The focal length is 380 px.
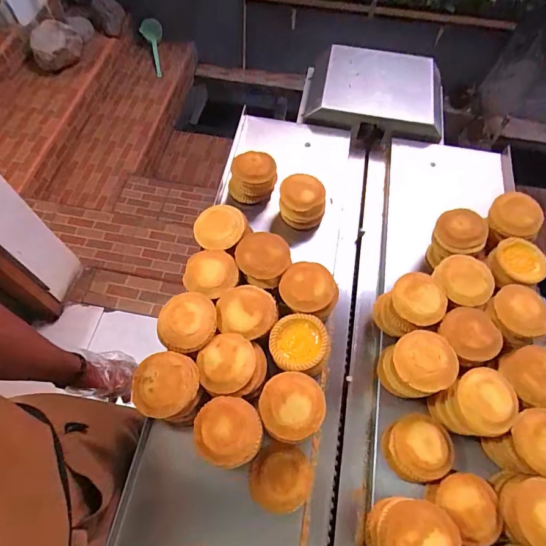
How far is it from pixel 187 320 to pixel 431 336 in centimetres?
29.4

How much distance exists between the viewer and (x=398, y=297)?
0.482 meters

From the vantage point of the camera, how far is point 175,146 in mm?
2360

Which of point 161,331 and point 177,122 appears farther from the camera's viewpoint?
point 177,122

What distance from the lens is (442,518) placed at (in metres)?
0.369

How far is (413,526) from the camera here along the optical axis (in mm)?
361

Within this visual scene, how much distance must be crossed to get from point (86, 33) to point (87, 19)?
0.251ft

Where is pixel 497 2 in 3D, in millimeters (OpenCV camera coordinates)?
(1265, -1521, 2185)

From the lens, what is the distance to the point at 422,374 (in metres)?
0.432

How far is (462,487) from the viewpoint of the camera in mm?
418

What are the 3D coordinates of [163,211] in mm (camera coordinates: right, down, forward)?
(-586, -324, 2042)

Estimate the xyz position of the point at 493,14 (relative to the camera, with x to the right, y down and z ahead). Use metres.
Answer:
(1.284, -1.499, 2.253)

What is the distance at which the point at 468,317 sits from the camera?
47.9 cm

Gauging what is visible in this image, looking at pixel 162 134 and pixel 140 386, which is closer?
pixel 140 386

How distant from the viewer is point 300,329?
47.2cm

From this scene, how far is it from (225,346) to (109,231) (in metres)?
1.514

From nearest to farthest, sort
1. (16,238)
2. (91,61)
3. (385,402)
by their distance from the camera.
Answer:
1. (385,402)
2. (16,238)
3. (91,61)

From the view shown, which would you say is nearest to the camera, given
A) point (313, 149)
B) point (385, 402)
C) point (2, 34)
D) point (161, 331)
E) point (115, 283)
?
point (161, 331)

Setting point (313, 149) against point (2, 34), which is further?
point (2, 34)

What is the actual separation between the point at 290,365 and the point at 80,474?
9.73 inches

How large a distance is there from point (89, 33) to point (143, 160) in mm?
689

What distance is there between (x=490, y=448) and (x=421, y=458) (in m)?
0.107

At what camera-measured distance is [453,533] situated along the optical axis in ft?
1.192
